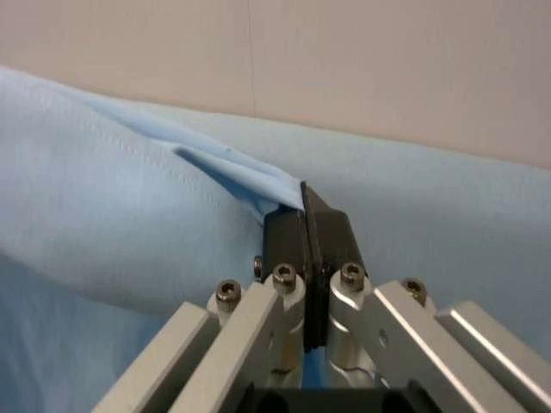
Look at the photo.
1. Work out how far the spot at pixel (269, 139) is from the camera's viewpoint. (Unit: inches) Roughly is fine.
21
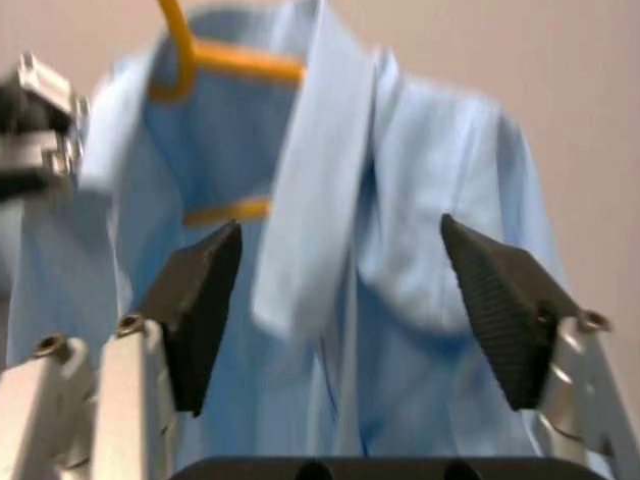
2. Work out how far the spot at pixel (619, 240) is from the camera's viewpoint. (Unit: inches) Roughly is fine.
21
